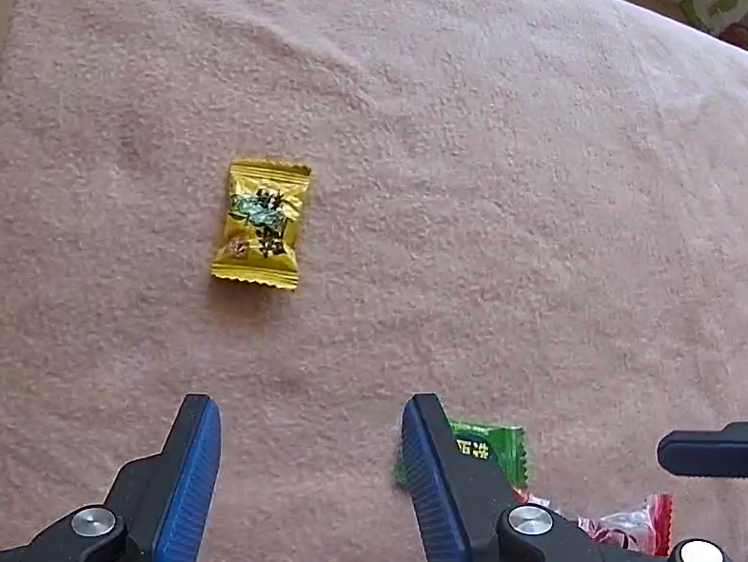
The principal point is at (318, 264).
> What is the position of the small yellow foil candy packet expressed in the camera frame? Axes: x right, y down, z forward. Answer in cm.
[-1.6, -1.4, 19.2]
